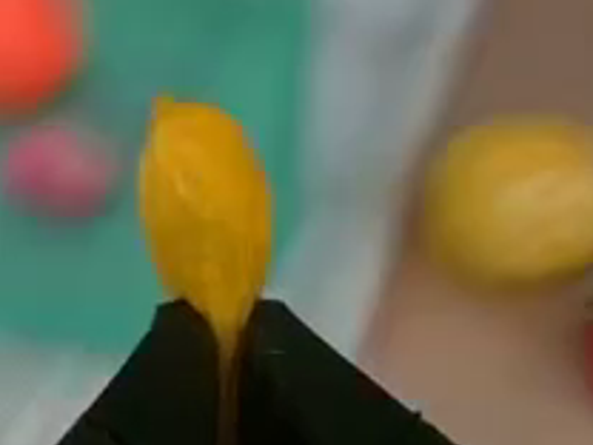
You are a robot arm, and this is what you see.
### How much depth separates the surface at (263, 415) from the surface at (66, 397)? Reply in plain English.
It's 16.1 cm farther away.

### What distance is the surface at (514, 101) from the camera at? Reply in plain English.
It's about 34.4 cm away.

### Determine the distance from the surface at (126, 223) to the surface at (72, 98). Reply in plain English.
They're about 5.7 cm apart.

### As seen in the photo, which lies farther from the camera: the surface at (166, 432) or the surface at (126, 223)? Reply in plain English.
The surface at (126, 223), it's more distant.

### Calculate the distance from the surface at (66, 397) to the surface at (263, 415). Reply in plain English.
Around 17.4 cm, point to point.

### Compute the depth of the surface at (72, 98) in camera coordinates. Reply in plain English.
Its depth is about 30.8 cm.

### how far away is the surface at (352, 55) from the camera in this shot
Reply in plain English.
34.1 cm.

